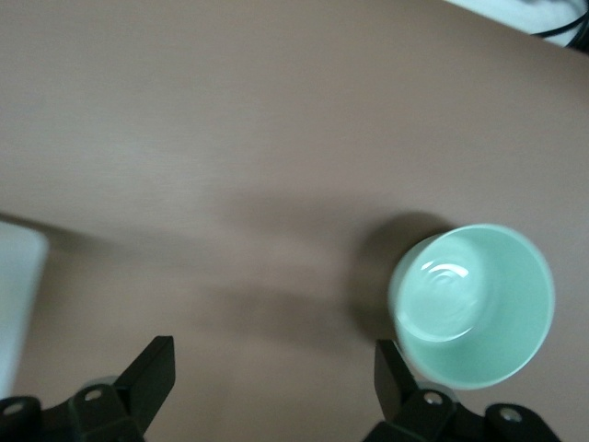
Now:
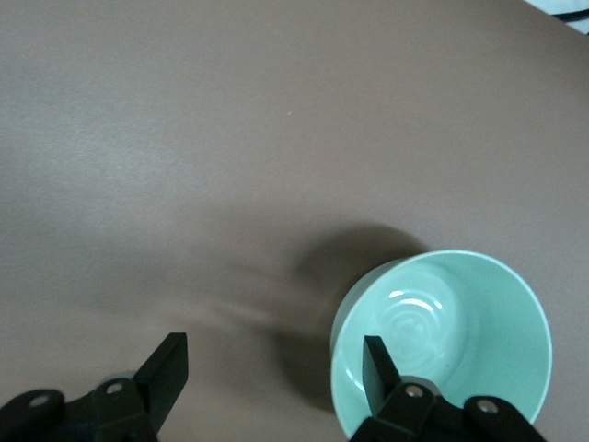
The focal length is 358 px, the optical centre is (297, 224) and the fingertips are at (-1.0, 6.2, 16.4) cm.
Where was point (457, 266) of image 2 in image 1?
[479, 237]
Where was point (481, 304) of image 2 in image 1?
[499, 264]
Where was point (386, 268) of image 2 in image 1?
[427, 243]
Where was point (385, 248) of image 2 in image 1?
[424, 227]
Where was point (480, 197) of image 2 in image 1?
[492, 182]
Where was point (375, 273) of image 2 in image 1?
[418, 248]
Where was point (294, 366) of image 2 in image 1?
[363, 320]
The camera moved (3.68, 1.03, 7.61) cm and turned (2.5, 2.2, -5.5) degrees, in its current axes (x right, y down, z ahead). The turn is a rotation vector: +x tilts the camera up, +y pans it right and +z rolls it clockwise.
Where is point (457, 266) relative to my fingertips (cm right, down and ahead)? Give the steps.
Same point in image 1: (479, 237)
Lens distortion: small
Without the rotation = (479, 237) rotated by (-2.5, -2.2, 5.5) degrees = (460, 269)
Parallax in x = 460 − 457 = 3 px, too small to triangulate
Depth ≈ 20.3 cm
Right of the camera = (x − centre x) × depth ÷ focal length = (457 − 297) × 20.3 ÷ 358 = 9.1 cm
Down from the camera = (y − centre y) × depth ÷ focal length = (266 − 224) × 20.3 ÷ 358 = 2.4 cm
From the fingertips = (right, down, depth) − fingertips = (9.1, 2.4, 20.3) − (-1.0, 6.2, 16.4) = (10.1, -3.8, 3.9) cm
Between the fingers? no
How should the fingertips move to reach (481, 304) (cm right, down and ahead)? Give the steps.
Same point in image 1: (499, 264)
Lens distortion: small
Without the rotation = (499, 264) rotated by (-2.5, -2.2, 5.5) degrees = (477, 297)
Parallax in y = 297 − 304 = -7 px, too small to triangulate
Depth ≈ 21.4 cm
Right of the camera = (x − centre x) × depth ÷ focal length = (481 − 297) × 21.4 ÷ 358 = 11.0 cm
Down from the camera = (y − centre y) × depth ÷ focal length = (304 − 224) × 21.4 ÷ 358 = 4.8 cm
From the fingertips = (right, down, depth) − fingertips = (11.0, 4.8, 21.4) − (-1.0, 6.2, 16.4) = (12.0, -1.4, 5.0) cm
Between the fingers? no
